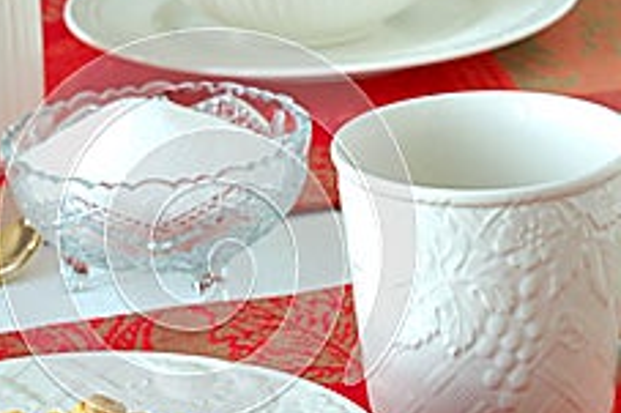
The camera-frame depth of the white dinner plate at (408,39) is one hundred fifty-five centimetres.
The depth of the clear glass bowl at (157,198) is one hundred twenty centimetres.
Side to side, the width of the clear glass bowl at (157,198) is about twelve centimetres.
